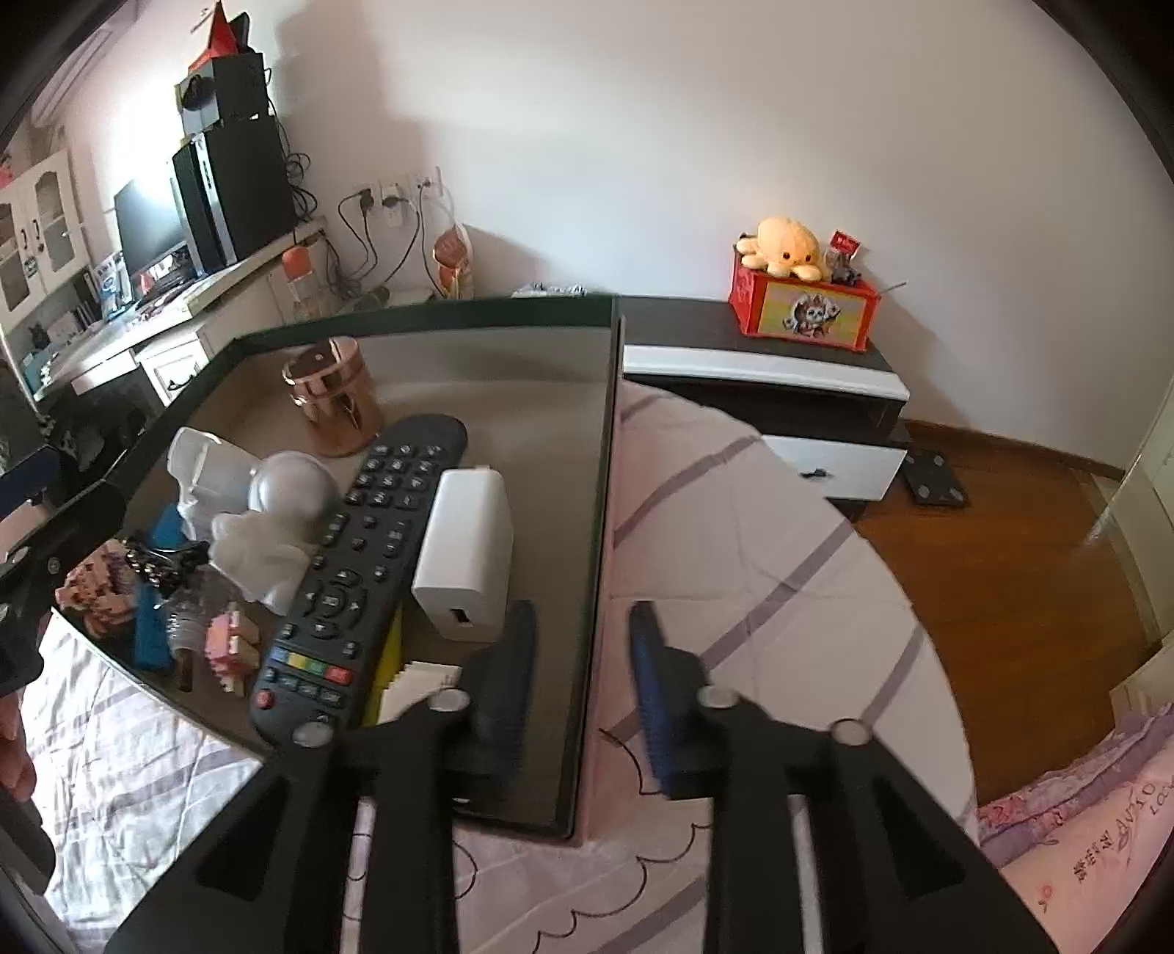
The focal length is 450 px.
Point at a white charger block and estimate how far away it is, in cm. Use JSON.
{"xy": [462, 571], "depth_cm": 12.9}
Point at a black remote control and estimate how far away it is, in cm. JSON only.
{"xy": [320, 664], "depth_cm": 11.7}
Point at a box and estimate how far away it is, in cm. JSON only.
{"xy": [817, 312], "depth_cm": 84.2}
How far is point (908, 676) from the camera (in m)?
0.130
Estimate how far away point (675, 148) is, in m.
0.783
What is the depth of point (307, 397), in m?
0.197
